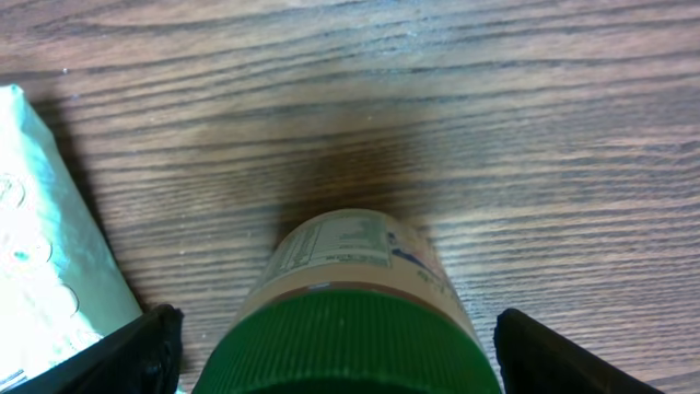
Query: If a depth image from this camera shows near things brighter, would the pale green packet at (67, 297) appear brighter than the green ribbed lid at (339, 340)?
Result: no
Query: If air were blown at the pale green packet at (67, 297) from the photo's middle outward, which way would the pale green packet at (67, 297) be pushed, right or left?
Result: left
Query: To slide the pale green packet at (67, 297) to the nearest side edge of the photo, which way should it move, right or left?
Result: left
